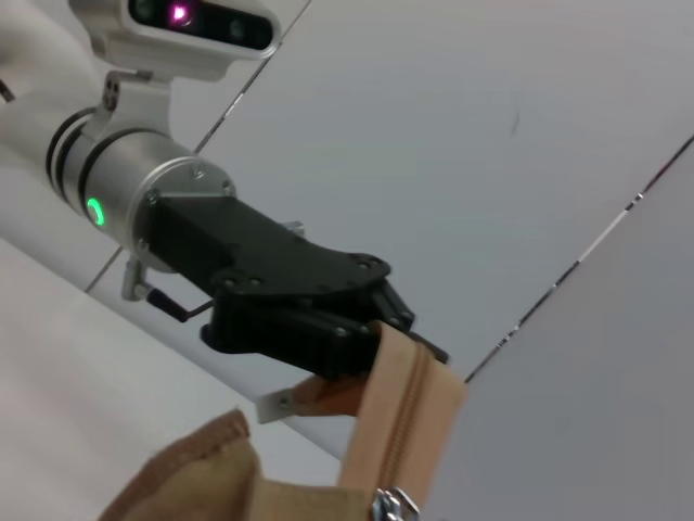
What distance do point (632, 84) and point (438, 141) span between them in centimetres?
20.3

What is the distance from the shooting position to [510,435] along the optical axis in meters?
0.659

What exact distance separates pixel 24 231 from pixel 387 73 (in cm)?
40.6

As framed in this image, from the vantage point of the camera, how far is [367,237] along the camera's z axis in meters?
0.714

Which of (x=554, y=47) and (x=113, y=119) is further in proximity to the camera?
(x=554, y=47)

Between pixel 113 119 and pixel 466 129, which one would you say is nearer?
pixel 113 119

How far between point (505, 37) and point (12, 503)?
583 mm

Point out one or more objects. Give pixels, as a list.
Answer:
- zipper (407, 413)

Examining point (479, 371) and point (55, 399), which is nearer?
point (55, 399)

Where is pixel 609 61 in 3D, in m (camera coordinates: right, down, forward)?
(0.258, -0.203, 0.669)

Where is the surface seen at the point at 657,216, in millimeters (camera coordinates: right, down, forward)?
(310, -47, 678)

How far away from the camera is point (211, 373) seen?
74.5 cm

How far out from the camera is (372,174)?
69.6 centimetres

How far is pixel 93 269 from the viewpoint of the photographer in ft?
2.285

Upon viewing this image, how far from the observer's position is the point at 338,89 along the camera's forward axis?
672mm

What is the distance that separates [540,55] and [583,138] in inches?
3.82

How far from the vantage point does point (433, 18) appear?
65.9cm

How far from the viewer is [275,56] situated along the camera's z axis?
657 mm
